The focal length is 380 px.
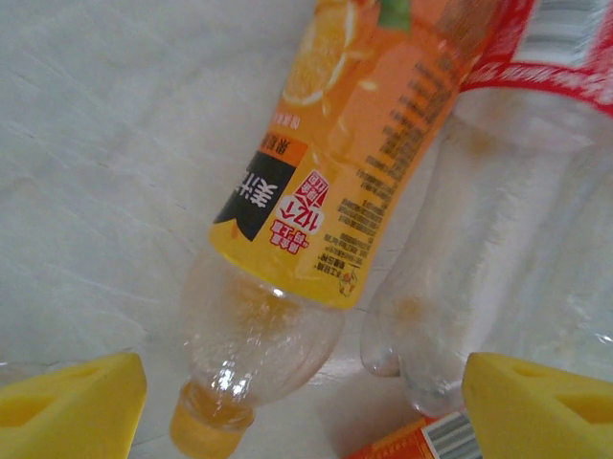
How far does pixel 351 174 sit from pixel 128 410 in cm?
8.6

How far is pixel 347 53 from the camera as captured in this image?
114 mm

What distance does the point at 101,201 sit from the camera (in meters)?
0.169

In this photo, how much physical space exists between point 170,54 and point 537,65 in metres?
0.141

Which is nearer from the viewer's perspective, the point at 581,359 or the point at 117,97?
the point at 117,97

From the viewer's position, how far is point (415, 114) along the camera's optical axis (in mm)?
116

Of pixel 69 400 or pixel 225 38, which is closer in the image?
pixel 69 400

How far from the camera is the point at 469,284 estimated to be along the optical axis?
0.610 ft

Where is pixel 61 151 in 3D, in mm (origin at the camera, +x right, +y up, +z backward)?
(-106, 35, -165)

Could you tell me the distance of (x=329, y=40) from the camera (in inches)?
4.59

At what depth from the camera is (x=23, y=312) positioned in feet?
0.569

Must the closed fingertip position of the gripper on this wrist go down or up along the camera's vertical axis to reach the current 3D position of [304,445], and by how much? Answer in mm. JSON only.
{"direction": "down", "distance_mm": 75}

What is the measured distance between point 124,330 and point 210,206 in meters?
0.073

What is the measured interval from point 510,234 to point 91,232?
0.200 metres

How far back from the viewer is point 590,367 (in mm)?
197

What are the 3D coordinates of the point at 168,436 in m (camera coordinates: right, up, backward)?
(-0.067, -0.103, -0.186)

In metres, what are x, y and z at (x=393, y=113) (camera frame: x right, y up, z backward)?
(0.028, 0.036, -0.114)

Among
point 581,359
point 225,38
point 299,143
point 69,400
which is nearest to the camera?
point 69,400

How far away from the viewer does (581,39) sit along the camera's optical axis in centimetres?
11.3

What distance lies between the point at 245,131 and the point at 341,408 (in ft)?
0.474

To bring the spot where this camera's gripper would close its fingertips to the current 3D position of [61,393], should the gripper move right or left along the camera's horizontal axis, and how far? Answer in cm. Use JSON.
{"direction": "left", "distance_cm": 4.5}

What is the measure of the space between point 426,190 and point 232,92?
3.95 inches

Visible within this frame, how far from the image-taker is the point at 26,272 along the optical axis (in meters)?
0.171

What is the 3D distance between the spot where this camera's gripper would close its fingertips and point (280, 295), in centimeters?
3.5

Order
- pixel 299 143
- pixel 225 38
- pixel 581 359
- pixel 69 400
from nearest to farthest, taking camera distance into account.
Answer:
1. pixel 69 400
2. pixel 299 143
3. pixel 225 38
4. pixel 581 359

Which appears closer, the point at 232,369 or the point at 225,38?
the point at 232,369

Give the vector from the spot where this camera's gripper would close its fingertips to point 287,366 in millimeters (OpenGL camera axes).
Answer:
(-5, -12, -39)
